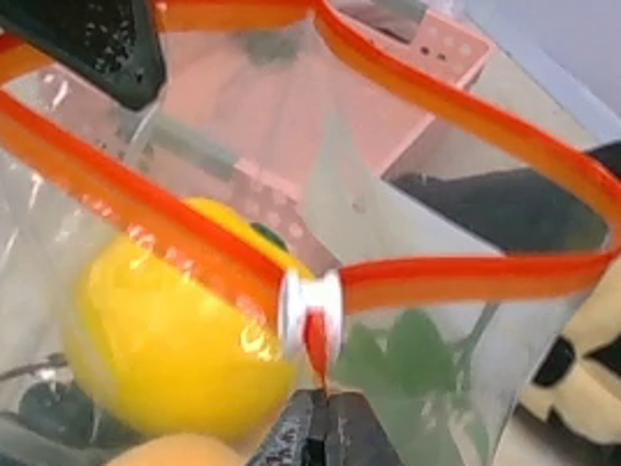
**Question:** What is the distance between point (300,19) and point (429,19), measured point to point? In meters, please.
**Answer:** Best guess: 0.454 m.

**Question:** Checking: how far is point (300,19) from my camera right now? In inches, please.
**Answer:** 10.9 in, roughly.

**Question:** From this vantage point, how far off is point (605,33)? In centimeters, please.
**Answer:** I'd say 84.0 cm.

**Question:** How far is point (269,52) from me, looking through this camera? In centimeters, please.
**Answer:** I'd estimate 27.7 cm.

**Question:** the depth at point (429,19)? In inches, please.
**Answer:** I'd say 27.9 in.

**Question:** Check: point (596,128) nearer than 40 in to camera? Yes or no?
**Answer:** yes

